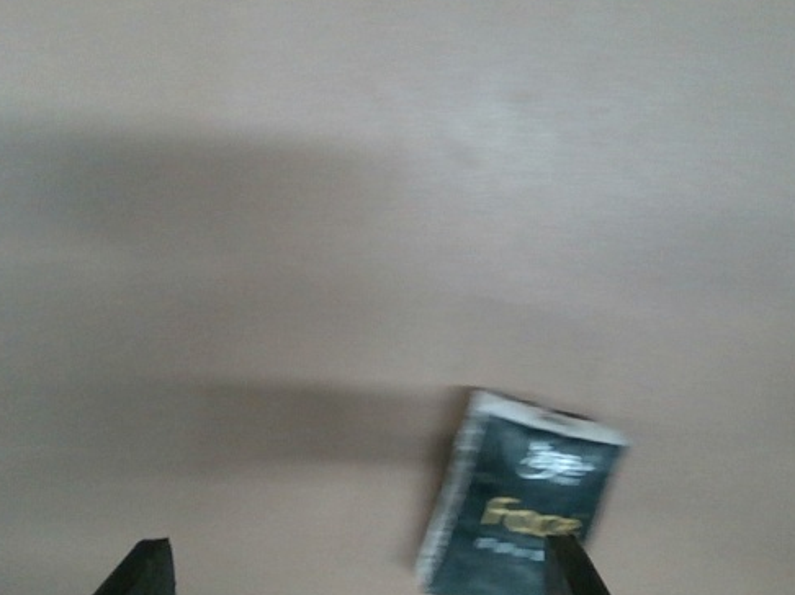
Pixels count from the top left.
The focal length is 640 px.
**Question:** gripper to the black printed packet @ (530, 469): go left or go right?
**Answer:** The answer is right.

